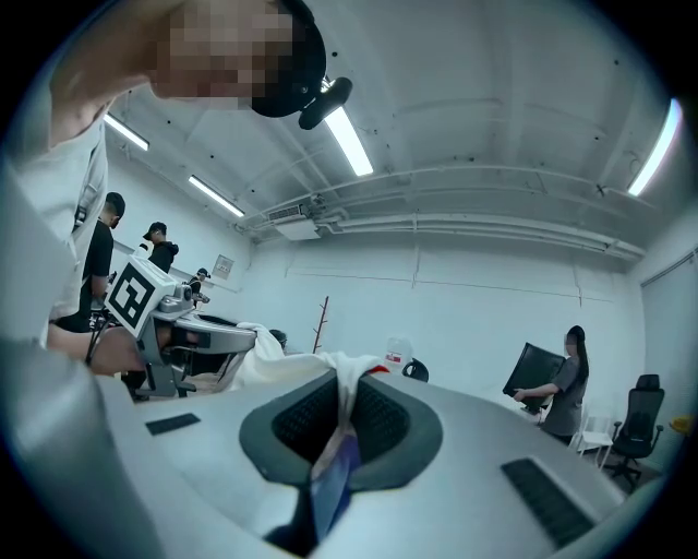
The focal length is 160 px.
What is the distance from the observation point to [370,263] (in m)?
2.526

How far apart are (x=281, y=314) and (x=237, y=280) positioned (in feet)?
6.702

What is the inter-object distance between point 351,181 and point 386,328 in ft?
6.125

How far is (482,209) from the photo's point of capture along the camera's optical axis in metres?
1.856

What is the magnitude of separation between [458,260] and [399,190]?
1.252 meters

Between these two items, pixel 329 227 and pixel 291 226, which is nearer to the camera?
pixel 329 227

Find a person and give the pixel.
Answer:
(567, 383)

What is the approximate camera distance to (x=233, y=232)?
11.901ft

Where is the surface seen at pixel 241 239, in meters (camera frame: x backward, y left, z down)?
(-3.838, 2.844, -1.204)

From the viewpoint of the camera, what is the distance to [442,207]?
219.6 cm

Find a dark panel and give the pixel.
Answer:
(532,368)

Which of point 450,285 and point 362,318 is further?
point 362,318

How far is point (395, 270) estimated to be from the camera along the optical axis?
2.314 metres

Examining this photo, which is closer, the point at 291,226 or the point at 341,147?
the point at 341,147

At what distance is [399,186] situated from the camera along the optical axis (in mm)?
2211

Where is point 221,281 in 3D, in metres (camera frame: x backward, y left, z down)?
(-3.509, 3.158, -0.098)

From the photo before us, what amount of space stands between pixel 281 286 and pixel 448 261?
297.8 cm

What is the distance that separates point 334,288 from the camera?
2.642 meters

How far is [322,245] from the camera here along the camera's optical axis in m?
3.116
